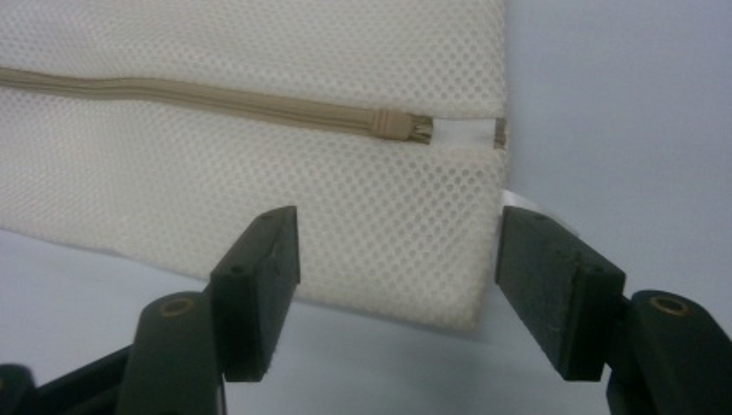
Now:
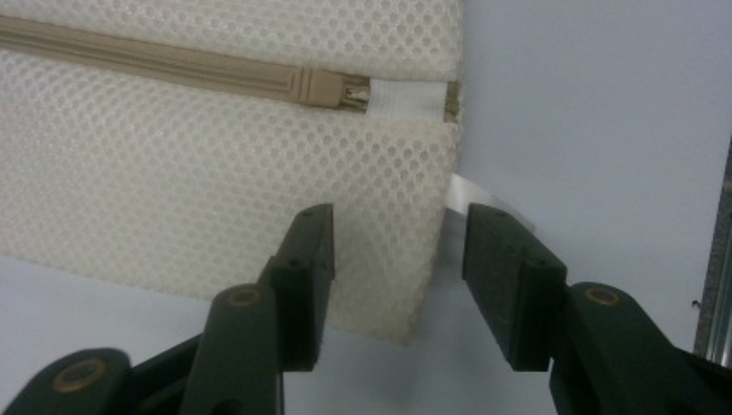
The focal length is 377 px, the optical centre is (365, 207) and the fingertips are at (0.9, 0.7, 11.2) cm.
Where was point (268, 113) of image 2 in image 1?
[352, 143]
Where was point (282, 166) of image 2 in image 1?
[362, 183]
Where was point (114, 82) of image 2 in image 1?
[234, 123]
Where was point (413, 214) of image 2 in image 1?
[472, 219]
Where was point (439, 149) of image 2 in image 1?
[491, 169]
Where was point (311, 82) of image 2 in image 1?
[387, 120]
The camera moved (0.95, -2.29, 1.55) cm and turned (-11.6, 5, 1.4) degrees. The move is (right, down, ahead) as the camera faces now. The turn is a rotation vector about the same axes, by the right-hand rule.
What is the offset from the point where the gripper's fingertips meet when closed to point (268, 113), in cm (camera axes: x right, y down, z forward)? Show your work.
In image 1: (352, 143)
Lens distortion: small
With the camera's turn undone = (352, 143) rotated by (11.6, -5, -1.4) degrees = (314, 60)
Disparity in y = 60 - 113 = -53 px
Pixels from centre = 60 - 207 = -147 px
Depth = (focal length * move down - pixels from centre * move ahead) / disparity = (377 * (-2.29) - (-147) * 1.55) / (-53) = (-863.33 - (-227.85)) / (-53) = -635.48 / (-53) = 12.0 cm
Right of the camera = (x - centre x) * depth / focal length = (268 - 365) * 12.0 / 377 = -3.1 cm
Down from the camera = (y - centre y) * depth / focal length = (113 - 207) * 12.0 / 377 = -3.0 cm
Offset = (right, down, depth) - fingertips = (-3.1, -3.0, 12.0) - (0.9, 0.7, 11.2) = (-4.0, -3.7, 0.8) cm
Between the fingers? no
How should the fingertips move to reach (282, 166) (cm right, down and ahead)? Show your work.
In image 1: (362, 183)
Lens distortion: small
With the camera's turn undone = (362, 183) rotated by (11.6, -5, -1.4) degrees = (327, 104)
Disparity in y = 104 - 166 = -62 px
Pixels from centre = 104 - 207 = -103 px
Depth = (focal length * move down - pixels from centre * move ahead) / disparity = (377 * (-2.29) - (-103) * 1.55) / (-62) = (-863.33 - (-159.65)) / (-62) = -703.68 / (-62) = 11.3 cm
Right of the camera = (x - centre x) * depth / focal length = (282 - 365) * 11.3 / 377 = -2.5 cm
Down from the camera = (y - centre y) * depth / focal length = (166 - 207) * 11.3 / 377 = -1.2 cm
Offset = (right, down, depth) - fingertips = (-2.5, -1.2, 11.3) - (0.9, 0.7, 11.2) = (-3.4, -1.9, 0.1) cm
Between the fingers? maybe
